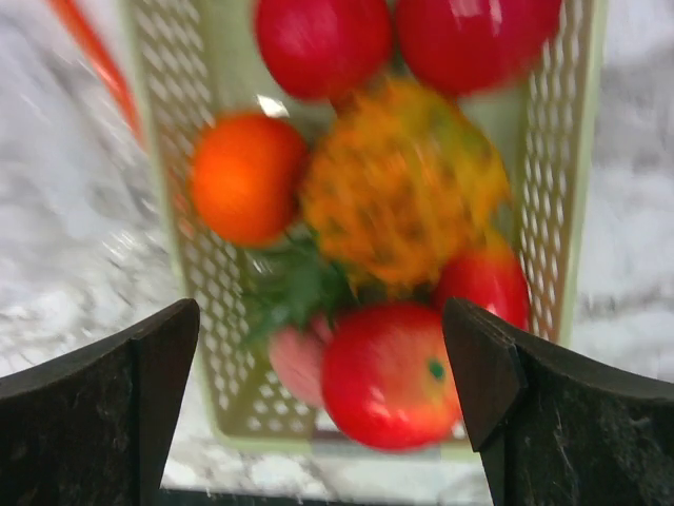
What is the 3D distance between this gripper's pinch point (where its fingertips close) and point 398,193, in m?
0.067

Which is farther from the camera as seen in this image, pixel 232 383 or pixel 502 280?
pixel 232 383

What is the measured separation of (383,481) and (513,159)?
296mm

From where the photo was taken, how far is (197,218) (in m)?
0.241

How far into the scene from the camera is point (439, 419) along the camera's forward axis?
0.666 ft

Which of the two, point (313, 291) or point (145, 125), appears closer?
point (145, 125)

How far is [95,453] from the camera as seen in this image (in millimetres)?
84

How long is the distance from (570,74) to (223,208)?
0.593ft

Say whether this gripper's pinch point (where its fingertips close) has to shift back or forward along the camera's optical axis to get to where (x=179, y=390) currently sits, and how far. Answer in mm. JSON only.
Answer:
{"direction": "back", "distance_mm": 19}

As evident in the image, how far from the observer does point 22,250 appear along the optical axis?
1.109 ft

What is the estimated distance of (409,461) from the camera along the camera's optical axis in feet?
1.186

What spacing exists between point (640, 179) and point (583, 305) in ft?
0.299

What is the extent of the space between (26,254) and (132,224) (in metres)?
0.105

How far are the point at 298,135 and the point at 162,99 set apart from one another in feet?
0.238

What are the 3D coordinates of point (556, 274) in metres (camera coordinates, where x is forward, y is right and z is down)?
(0.215, 0.113, 0.010)

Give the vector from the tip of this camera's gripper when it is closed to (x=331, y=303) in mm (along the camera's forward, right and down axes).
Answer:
(94, 2, 10)

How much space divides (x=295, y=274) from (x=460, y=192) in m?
0.103

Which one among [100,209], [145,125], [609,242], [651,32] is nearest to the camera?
[145,125]

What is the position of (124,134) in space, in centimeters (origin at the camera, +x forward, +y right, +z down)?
(29.3, -15.2, -8.6)

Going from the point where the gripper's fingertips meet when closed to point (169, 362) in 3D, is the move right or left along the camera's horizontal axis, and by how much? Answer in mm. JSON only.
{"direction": "left", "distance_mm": 43}

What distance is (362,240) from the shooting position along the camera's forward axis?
196 mm

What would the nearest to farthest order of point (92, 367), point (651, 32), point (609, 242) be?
point (92, 367) → point (651, 32) → point (609, 242)

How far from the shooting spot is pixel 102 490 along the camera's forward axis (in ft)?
0.285

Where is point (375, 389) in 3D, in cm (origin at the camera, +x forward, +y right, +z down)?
(20.3, 1.8, 6.6)

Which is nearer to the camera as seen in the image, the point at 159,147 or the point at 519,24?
the point at 519,24

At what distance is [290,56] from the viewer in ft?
0.655

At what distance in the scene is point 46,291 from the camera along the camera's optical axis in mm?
349
